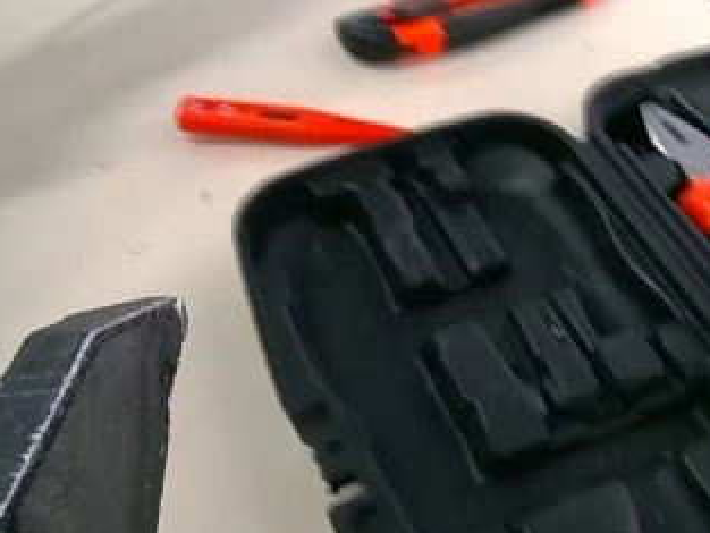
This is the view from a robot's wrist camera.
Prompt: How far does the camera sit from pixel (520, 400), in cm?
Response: I'd estimate 28.3 cm.

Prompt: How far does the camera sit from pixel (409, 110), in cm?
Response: I'd estimate 41.8 cm.

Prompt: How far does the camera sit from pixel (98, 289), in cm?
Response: I'd estimate 35.5 cm.

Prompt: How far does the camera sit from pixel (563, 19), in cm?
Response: I'd estimate 46.1 cm.

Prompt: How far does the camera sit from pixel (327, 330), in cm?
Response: I'd estimate 32.4 cm.

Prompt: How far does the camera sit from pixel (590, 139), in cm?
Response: I'd estimate 35.8 cm.

